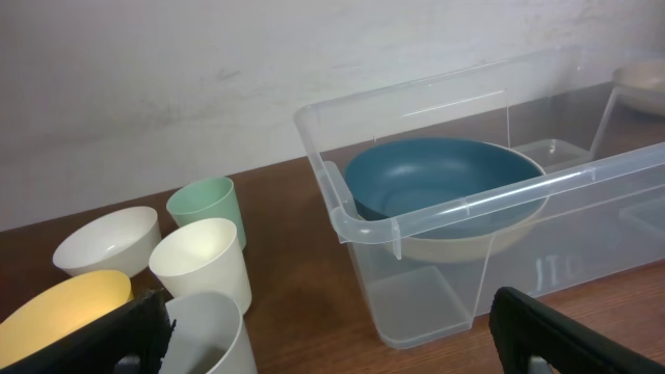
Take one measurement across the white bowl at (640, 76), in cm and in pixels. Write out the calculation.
True span ~ 5.2 cm
Edge pixels: (639, 62), (639, 110)
Span in the image = 110 - 62 = 48 px
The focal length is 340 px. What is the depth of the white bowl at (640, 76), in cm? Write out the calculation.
Depth = focal length * true span / span in the image = 340 * 5.2 / 48 = 36.8 cm
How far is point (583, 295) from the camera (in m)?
0.28
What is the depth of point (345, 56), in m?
0.57
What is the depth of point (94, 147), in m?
0.54
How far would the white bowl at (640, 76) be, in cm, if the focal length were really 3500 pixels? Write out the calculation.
Depth = focal length * true span / span in the image = 3500 * 5.2 / 48 = 379.2 cm
